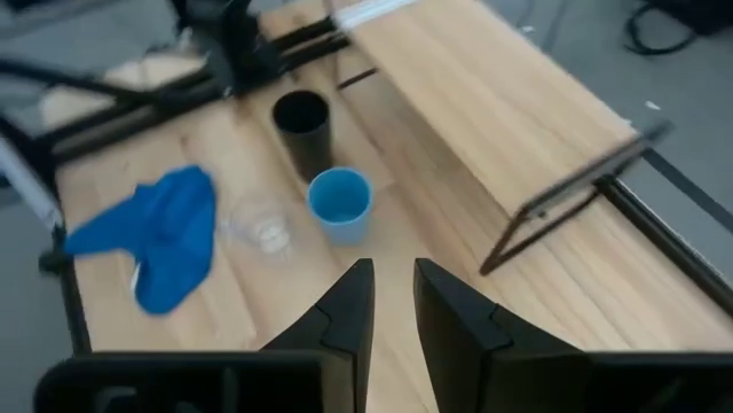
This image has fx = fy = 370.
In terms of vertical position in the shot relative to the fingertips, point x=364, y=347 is further down.
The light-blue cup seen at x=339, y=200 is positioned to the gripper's left.
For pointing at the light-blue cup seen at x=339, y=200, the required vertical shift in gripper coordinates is down.
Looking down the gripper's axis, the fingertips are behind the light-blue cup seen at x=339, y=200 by 0.389 m.
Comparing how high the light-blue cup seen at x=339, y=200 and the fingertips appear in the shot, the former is higher.
